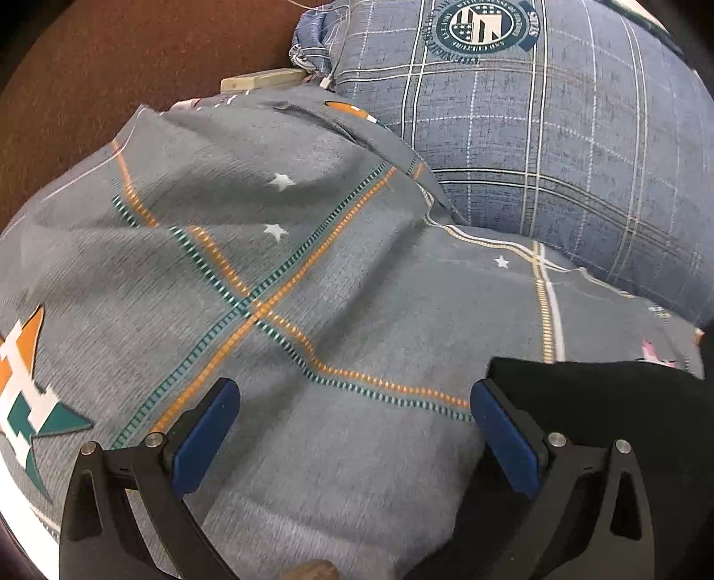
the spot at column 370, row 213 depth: 22.3 centimeters
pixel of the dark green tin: not found
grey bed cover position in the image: column 313, row 277
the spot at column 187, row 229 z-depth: 12.7 centimeters
